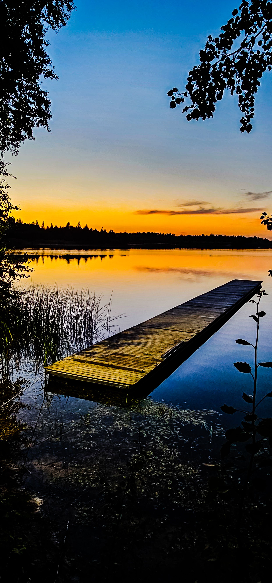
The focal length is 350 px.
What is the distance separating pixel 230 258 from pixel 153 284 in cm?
3199

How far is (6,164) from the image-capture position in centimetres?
749

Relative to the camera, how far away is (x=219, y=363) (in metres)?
7.11

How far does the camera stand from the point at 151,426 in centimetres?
403

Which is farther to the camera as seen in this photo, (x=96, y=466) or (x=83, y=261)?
(x=83, y=261)

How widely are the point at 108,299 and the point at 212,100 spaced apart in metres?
11.6

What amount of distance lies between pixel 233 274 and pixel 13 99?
22264 mm

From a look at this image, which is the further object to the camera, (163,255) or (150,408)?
(163,255)

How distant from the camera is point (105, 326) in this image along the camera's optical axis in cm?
989

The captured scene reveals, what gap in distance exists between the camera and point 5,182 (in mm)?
7391

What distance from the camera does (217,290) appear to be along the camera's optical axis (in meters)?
14.8

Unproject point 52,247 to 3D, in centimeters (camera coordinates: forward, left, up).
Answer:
(6072, 1443, 754)

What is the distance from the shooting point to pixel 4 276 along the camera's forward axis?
7.72 metres

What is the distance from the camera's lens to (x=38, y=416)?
13.7 ft

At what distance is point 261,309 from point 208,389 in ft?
28.1

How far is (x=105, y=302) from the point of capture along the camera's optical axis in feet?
45.7

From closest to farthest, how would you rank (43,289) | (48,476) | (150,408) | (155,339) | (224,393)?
(48,476), (150,408), (224,393), (155,339), (43,289)

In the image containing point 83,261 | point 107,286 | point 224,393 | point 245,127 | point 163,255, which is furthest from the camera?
point 163,255

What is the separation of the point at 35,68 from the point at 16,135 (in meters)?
1.56

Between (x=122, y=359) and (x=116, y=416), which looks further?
(x=122, y=359)

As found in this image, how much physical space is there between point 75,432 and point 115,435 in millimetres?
435

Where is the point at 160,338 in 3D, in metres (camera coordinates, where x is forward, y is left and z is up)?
(6.99, -0.49, -0.92)

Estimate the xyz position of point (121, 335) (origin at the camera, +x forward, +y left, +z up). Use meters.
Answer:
(7.28, 0.31, -0.91)
